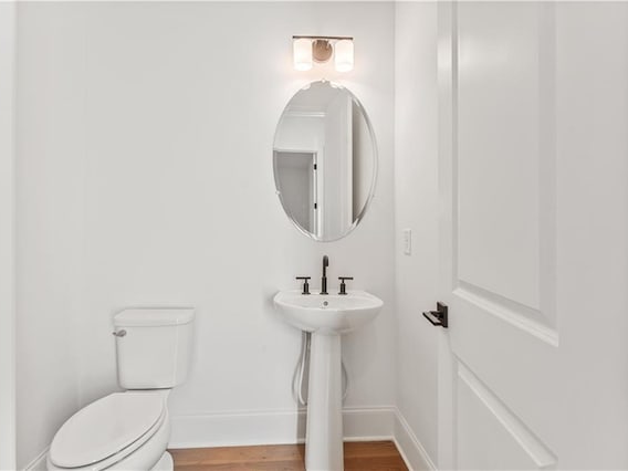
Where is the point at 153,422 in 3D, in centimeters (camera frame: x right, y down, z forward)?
(-59, 69, 142)

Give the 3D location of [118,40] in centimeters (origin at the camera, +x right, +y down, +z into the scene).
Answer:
(-98, -98, 194)

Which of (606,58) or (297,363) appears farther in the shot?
(297,363)

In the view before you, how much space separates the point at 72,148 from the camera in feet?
6.15

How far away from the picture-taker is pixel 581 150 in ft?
1.66

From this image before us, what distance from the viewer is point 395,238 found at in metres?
2.09

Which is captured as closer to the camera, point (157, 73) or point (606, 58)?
point (606, 58)

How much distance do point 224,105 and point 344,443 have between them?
1.85m

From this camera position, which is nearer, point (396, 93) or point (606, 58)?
point (606, 58)

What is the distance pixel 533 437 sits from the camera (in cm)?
63

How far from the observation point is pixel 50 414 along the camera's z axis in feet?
5.65

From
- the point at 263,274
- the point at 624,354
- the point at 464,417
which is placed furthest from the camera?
the point at 263,274

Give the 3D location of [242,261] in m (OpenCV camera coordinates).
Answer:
(-0.37, 0.13, 2.02)

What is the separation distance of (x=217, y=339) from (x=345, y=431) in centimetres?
83

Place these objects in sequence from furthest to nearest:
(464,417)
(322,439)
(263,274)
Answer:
(263,274) > (322,439) > (464,417)

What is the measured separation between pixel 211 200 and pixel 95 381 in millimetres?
1076

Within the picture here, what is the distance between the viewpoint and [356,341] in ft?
6.88

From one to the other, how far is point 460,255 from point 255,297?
1.33 m

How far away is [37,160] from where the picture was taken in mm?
1655

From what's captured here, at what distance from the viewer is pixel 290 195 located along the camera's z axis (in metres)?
2.05

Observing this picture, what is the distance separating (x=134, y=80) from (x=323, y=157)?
1.03m

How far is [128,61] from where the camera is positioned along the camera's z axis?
194cm

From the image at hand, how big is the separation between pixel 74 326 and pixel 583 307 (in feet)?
6.92
